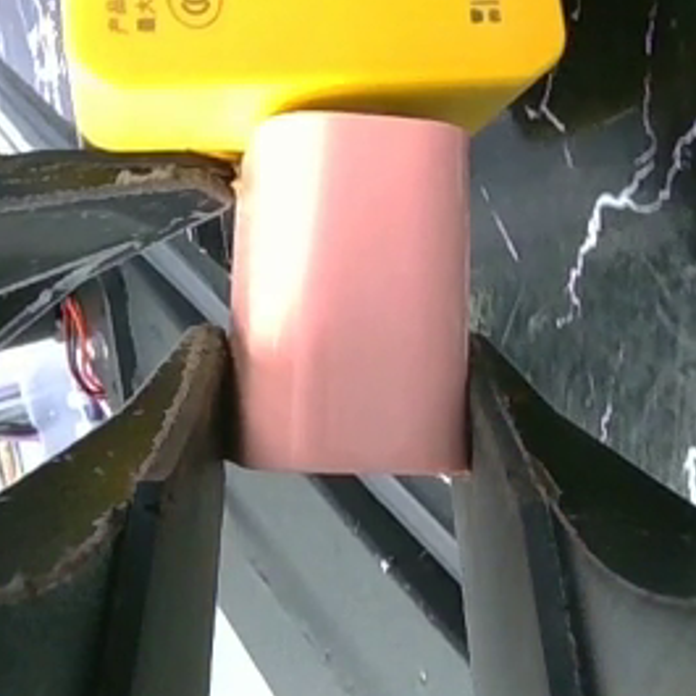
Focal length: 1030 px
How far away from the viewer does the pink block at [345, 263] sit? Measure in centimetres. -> The camera is 11.9 centimetres from the pink block at [345, 263].
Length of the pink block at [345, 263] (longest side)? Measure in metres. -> 0.041 metres end to end.
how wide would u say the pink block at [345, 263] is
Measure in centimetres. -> Approximately 2.8 centimetres.
